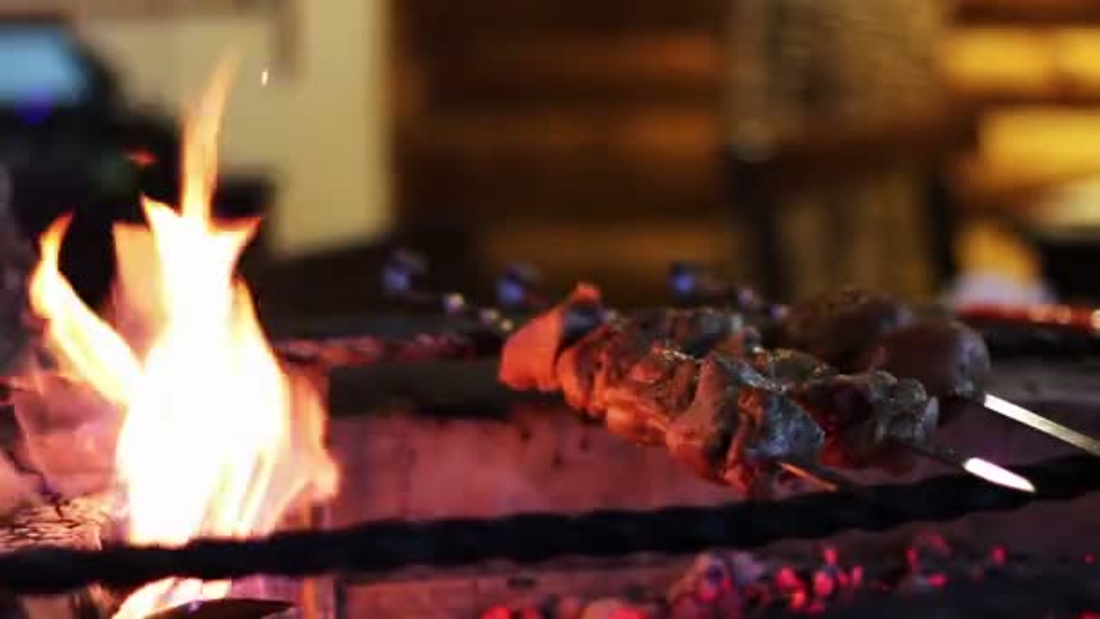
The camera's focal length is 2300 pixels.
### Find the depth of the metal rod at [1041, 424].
1139 mm

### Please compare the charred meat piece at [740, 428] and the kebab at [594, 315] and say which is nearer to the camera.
The charred meat piece

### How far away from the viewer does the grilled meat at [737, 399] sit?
1072 mm

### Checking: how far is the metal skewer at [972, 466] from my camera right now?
1027 mm

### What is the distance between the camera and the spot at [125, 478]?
1258 mm

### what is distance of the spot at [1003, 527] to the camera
1363 mm

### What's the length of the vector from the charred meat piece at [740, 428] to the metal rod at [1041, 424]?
176 mm

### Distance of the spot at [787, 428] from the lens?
1050 mm

